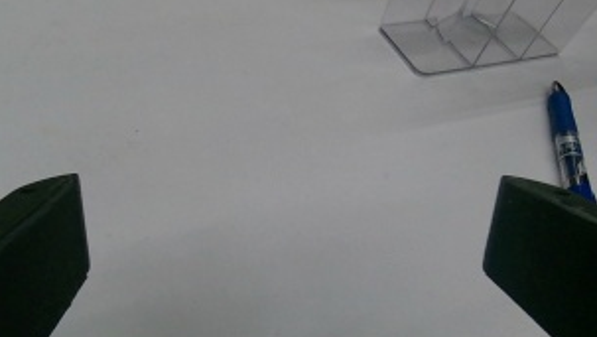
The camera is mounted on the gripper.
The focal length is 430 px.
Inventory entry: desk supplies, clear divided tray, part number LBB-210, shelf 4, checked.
quick check: the holder located at x=491, y=10 or the spot at x=34, y=44 closer to cam?
The spot at x=34, y=44

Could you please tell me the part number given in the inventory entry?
LBB-210

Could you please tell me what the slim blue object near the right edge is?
A blue pen

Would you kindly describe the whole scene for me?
The photo looks at a plain, pale surface that is mostly empty, with two dark gripper fingers reaching in from the left and right edges. A clear plastic holder with dividers is partly visible at the top right, and a blue pen lies near the right edge.

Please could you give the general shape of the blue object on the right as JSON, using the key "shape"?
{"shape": "long and thin"}

